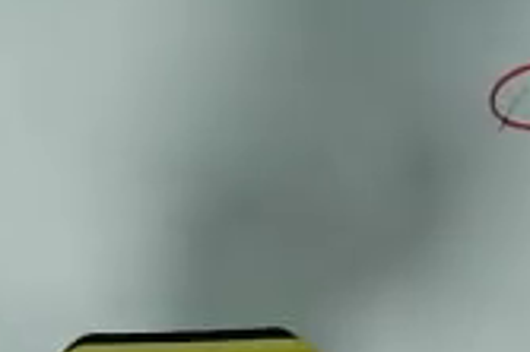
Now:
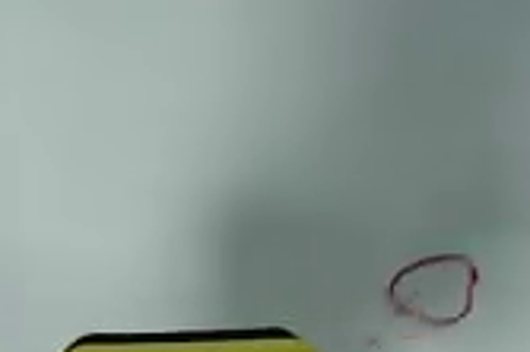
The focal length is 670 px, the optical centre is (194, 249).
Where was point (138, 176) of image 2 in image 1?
[232, 61]
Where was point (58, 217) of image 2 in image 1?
[167, 118]
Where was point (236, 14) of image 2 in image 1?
out of view
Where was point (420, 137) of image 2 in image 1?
out of view
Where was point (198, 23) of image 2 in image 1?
out of view
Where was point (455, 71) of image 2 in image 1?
out of view
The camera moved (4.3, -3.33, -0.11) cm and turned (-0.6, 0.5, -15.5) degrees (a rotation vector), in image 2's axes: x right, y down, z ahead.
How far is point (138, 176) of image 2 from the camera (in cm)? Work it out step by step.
Match in image 1: (232, 61)
Lens distortion: too large to triangulate
Depth ≈ 20.5 cm
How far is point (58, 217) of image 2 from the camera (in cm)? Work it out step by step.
Match in image 1: (167, 118)
Lens distortion: small
Without the rotation = (167, 118) rotated by (0.6, -0.5, 15.5) degrees = (198, 108)
Shift in x = 198 - 58 = 140 px
Pixels from centre = 198 - 194 = 4 px
Depth = (focal length * move right - pixels from centre * move ahead) / shift = (670 * 4.3 - 4 * (-0.11)) / 140 = (2881 - (-0.44)) / 140 = 2881.44 / 140 = 20.6 cm
